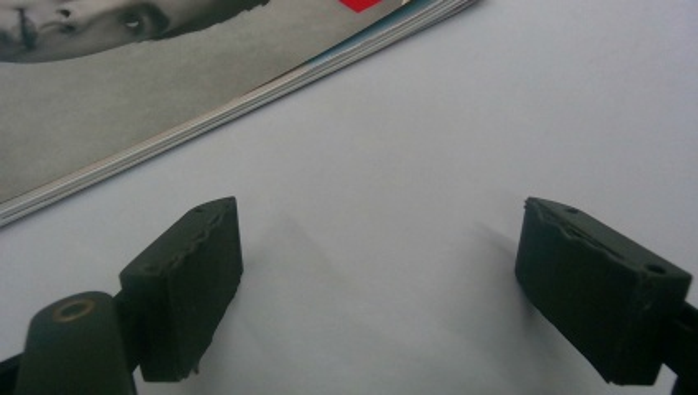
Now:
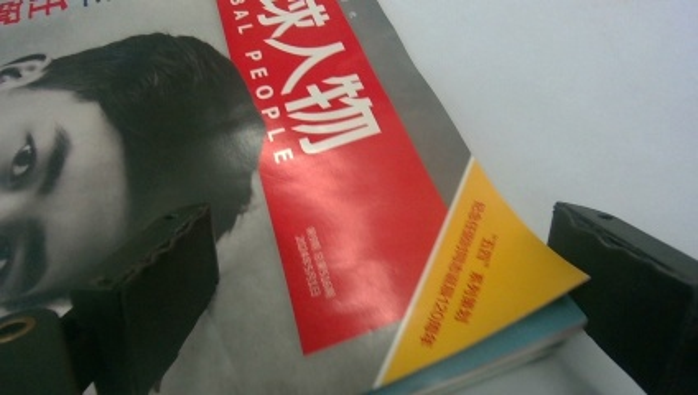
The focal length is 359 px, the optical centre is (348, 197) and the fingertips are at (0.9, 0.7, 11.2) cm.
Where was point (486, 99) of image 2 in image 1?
out of view
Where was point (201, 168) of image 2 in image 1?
[167, 21]
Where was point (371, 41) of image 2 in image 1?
out of view
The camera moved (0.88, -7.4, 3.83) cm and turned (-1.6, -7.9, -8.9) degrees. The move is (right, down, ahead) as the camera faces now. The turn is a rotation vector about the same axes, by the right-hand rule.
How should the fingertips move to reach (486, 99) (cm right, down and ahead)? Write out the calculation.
In image 1: out of view, so can't triangulate
Depth ≈ 12.7 cm
Right of the camera = (x - centre x) · depth / focal length = (486 - 348) · 12.7 / 359 = 4.9 cm
Down from the camera = (y - centre y) · depth / focal length = (99 - 197) · 12.7 / 359 = -3.5 cm
From the fingertips = (right, down, depth) - fingertips = (4.9, -3.5, 12.7) - (0.9, 0.7, 11.2) = (4.0, -4.2, 1.5) cm
If I closed now, would that point be between the fingertips? no
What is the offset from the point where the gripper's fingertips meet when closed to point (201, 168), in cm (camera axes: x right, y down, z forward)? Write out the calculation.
In image 1: (167, 21)
Lens distortion: small
Corrected for the turn = (167, 21) rotated by (1.6, 7.9, 8.9) degrees = (251, -3)
Parallax in y = -3 - 168 = -171 px
Pixels from centre = -3 - 197 = -200 px
Depth = (focal length · move down - pixels from centre · move ahead) / parallax = (359 · (-7.4) - (-200) · 3.83) / (-171) = (-2656.6 - (-766)) / (-171) = -1890.6 / (-171) = 11.1 cm
Right of the camera = (x - centre x) · depth / focal length = (201 - 348) · 11.1 / 359 = -4.5 cm
Down from the camera = (y - centre y) · depth / focal length = (168 - 197) · 11.1 / 359 = -0.9 cm
From the fingertips = (right, down, depth) - fingertips = (-4.5, -0.9, 11.1) - (0.9, 0.7, 11.2) = (-5.4, -1.6, -0.1) cm
If I closed now, would that point be between the fingertips? no
